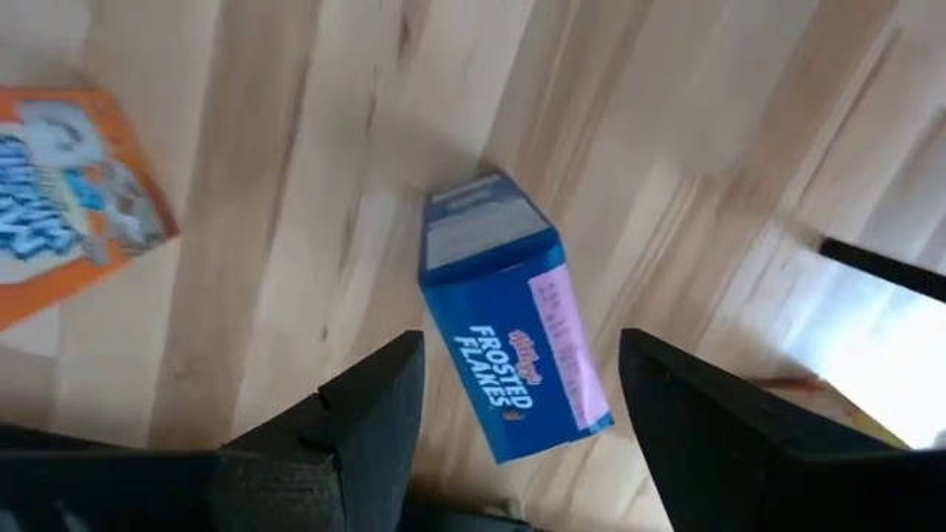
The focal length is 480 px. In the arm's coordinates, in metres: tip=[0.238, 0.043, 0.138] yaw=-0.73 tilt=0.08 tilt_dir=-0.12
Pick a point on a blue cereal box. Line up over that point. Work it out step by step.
Blue cereal box: at (494, 271)
Spot straight below the gripper: (513, 303)
Offset right in the image ≈ -0.006 m
Offset up in the image ≈ 0.010 m
Image right, in the arm's axes = (cos(yaw), sin(yaw)) = (cos(-0.73), sin(-0.73)) = (0.745, -0.667)
Image up, in the arm's axes = (-sin(yaw), cos(yaw)) = (0.667, 0.745)
Move = offset right * image right + offset up * image up = -0.006 * (0.745, -0.667) + 0.010 * (0.667, 0.745) = (0.002, 0.011) m
New position = tip + move = (0.238, 0.043) + (0.002, 0.011) = (0.240, 0.054) m
Distance to move = sqrt(0.002^2 + 0.011^2) = 0.011 m
Lined up before moving (within 0.02 m)? 0.011 < 0.02, so yes
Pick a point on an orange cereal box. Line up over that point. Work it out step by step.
Orange cereal box: at (86, 216)
Spot straight below the gripper: (513, 303)
Offset right in the image ≈ -0.160 m
Offset up in the image ≈ 0.012 m
Image right, in the arm's axes = (cos(yaw), sin(yaw)) = (cos(-0.73), sin(-0.73)) = (0.745, -0.667)
Image up, in the arm's axes = (-sin(yaw), cos(yaw)) = (0.667, 0.745)
Move = offset right * image right + offset up * image up = -0.160 * (0.745, -0.667) + 0.012 * (0.667, 0.745) = (-0.111, 0.116) m
New position = tip + move = (0.238, 0.043) + (-0.111, 0.116) = (0.127, 0.159) m
Distance to move = sqrt((-0.111)^2 + 0.116^2) = 0.161 m
Lined up before moving (within 0.02 m)? 0.161 >= 0.02, so no
